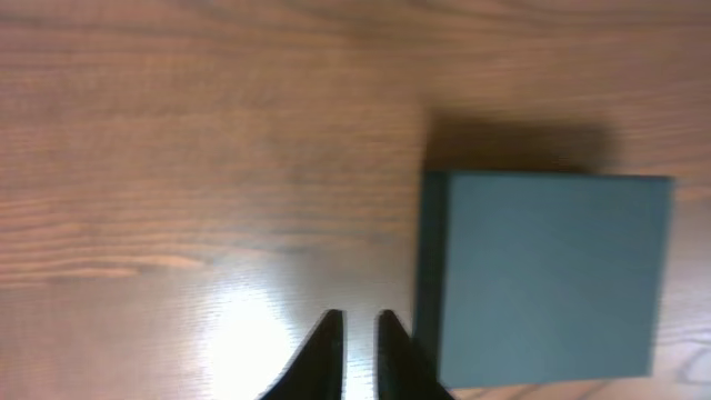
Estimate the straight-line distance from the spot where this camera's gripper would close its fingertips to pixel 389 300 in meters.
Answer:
0.285

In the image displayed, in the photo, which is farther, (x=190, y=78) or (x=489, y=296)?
(x=190, y=78)

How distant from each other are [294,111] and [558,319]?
295 mm

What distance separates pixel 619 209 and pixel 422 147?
0.176m

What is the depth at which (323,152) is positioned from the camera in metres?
0.345

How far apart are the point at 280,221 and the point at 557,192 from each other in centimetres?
24.3

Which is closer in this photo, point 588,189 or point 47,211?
point 588,189

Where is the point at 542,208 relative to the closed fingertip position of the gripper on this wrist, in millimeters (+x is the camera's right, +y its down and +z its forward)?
(149, -28, 194)

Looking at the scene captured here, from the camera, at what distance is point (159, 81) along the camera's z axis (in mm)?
320

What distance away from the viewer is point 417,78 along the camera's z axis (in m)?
0.349

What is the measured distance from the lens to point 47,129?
1.028 ft

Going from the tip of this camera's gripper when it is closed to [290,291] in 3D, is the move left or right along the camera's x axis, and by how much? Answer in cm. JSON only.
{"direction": "left", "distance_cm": 6.6}

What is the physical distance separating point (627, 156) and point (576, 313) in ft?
0.644

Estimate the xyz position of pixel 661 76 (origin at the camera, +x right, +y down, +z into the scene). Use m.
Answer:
(0.323, -0.133, 0.381)

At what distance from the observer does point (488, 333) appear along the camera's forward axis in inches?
11.66

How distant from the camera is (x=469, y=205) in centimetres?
28.1

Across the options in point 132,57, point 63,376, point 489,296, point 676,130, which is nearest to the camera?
point 489,296

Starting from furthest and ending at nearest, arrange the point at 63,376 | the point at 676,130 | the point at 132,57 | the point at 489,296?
the point at 676,130, the point at 63,376, the point at 132,57, the point at 489,296

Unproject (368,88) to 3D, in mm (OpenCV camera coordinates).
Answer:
(9, -107, 344)

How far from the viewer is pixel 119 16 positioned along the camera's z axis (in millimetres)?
311

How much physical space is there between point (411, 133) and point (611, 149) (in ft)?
0.725

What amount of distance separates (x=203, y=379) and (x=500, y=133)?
0.385 meters

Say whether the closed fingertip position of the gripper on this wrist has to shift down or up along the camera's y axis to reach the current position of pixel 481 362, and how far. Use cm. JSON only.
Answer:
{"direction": "down", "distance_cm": 10.1}

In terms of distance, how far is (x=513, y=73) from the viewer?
36.0 cm

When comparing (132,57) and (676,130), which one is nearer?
(132,57)

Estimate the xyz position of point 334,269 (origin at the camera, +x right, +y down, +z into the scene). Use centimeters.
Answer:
(-2.3, 6.8, 35.9)

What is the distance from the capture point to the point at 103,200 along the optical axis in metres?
0.325
